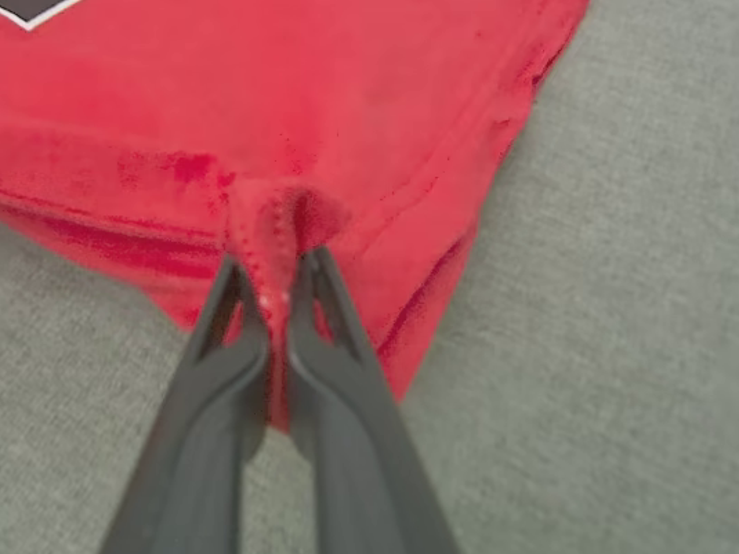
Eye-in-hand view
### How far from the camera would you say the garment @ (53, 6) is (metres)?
I'd estimate 0.204 metres.

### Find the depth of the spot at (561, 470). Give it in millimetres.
Its depth is about 167 millimetres.

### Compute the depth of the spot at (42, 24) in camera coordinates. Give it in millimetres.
Maybe 198 millimetres.

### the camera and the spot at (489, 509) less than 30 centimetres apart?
Yes

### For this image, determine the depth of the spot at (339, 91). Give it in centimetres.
Estimated at 20.2 centimetres.

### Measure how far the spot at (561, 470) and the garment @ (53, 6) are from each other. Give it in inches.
It's about 8.0 inches.

